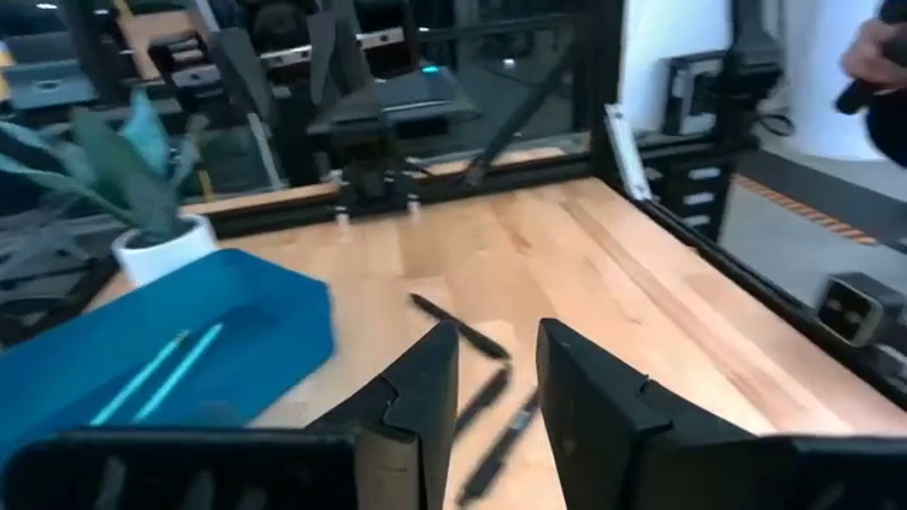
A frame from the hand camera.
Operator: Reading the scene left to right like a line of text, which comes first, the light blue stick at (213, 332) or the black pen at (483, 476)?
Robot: The light blue stick.
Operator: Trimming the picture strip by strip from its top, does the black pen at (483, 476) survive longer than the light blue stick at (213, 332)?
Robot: Yes.
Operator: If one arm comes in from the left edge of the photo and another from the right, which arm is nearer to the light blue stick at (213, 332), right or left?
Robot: Left.
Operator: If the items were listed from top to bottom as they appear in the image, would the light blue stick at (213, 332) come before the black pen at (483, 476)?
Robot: Yes.
